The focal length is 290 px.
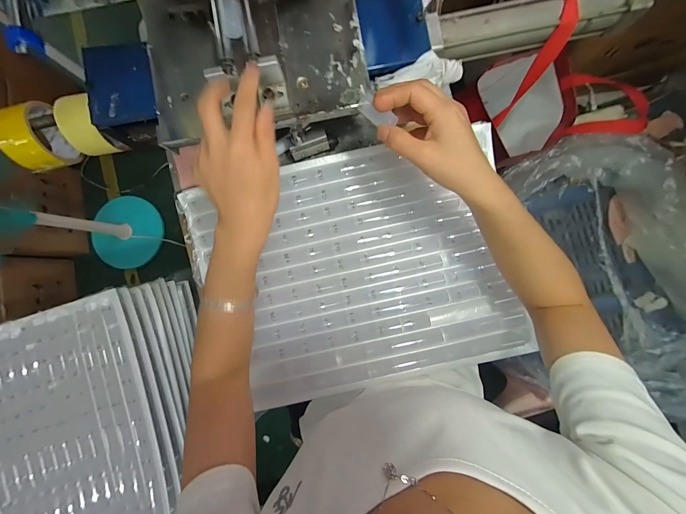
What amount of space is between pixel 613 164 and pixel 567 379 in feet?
1.899

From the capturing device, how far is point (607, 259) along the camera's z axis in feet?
2.281

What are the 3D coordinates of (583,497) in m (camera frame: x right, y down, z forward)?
(0.144, 0.145, 0.174)

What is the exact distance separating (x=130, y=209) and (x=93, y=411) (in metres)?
0.810

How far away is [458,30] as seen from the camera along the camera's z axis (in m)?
0.381

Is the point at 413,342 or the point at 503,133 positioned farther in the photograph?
the point at 503,133

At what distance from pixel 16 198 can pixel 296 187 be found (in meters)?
1.063

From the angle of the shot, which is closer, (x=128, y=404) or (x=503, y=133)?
(x=128, y=404)

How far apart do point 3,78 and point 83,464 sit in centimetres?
113.1

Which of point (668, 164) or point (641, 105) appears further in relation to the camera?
point (641, 105)

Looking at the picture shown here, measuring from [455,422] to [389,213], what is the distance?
276 mm

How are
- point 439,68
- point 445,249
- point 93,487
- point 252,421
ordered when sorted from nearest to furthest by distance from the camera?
point 252,421 → point 439,68 → point 445,249 → point 93,487

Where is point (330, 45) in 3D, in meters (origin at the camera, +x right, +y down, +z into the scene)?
(-0.015, -0.245, 0.336)

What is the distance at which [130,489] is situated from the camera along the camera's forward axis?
54.0 centimetres

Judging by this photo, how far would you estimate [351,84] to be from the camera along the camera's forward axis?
334mm

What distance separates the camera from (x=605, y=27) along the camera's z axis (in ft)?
1.291

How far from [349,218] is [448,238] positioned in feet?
0.479

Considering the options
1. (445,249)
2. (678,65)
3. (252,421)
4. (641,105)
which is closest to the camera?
(252,421)

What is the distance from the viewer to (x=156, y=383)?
23.21 inches

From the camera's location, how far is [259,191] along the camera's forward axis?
26.6 centimetres

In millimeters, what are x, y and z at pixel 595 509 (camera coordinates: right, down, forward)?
(146, 147, 168)

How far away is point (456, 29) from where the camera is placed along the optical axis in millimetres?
381

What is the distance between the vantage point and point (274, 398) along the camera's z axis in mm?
429
